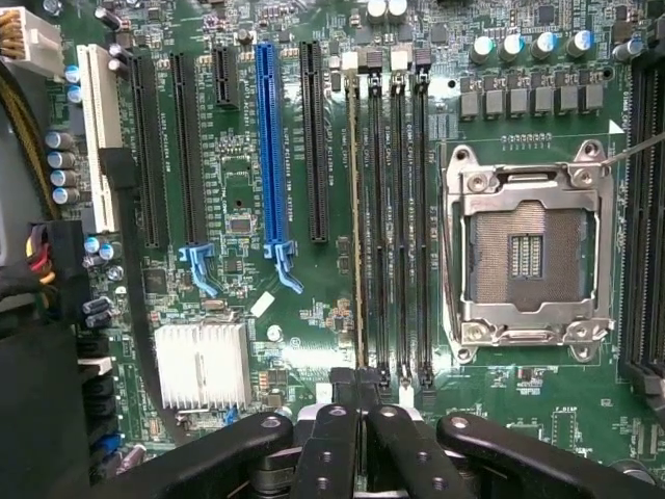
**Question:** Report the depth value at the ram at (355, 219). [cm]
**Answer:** Looks like 19.3 centimetres.

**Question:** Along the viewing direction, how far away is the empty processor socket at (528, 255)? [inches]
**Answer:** Estimated at 7.5 inches.

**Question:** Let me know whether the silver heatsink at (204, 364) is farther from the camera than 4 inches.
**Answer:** Yes

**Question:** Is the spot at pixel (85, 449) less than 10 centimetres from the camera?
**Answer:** No

